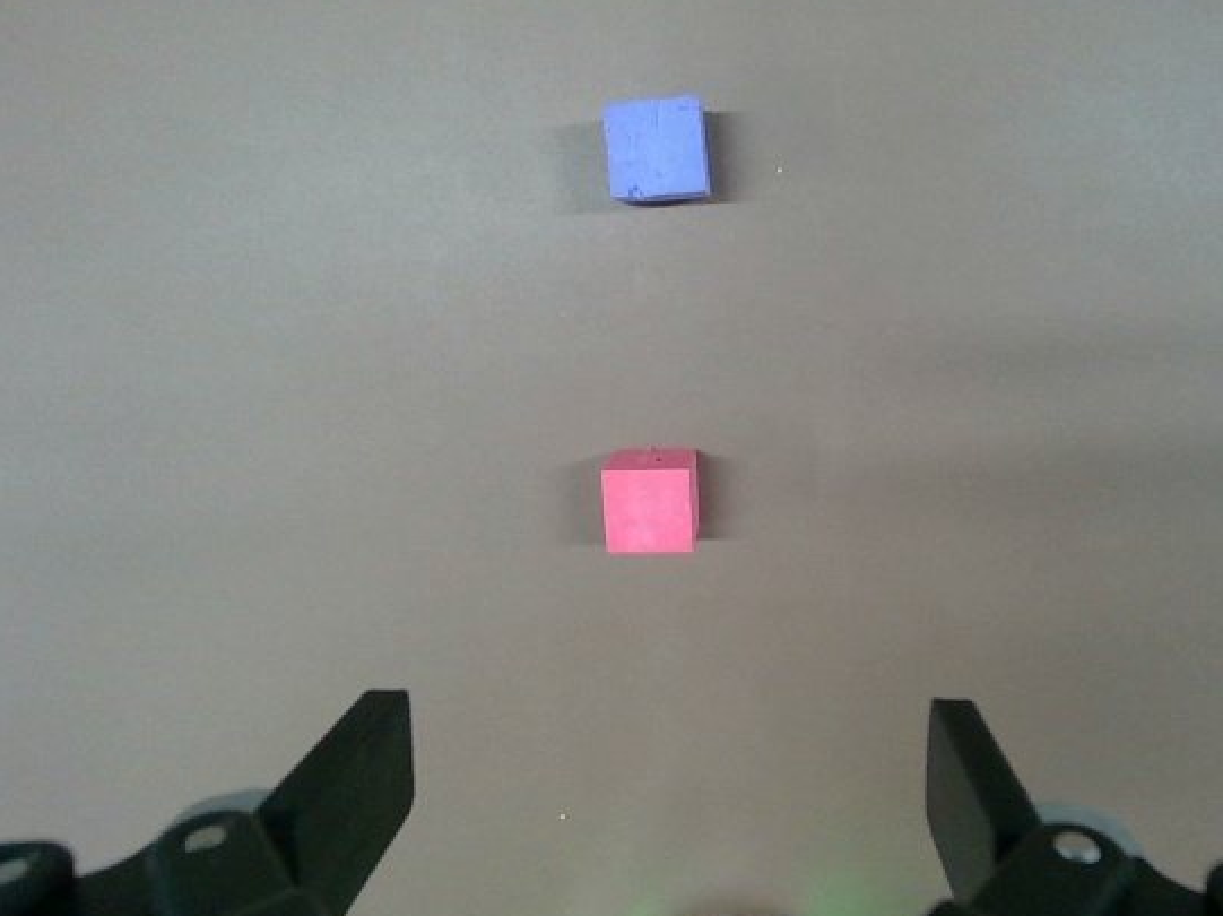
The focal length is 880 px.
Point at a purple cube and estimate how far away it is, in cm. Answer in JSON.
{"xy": [652, 134], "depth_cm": 55.2}
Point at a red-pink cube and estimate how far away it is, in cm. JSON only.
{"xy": [652, 485], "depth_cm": 59.6}
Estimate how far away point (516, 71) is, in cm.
60.4
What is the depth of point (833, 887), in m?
0.71
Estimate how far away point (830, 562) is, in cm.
66.2
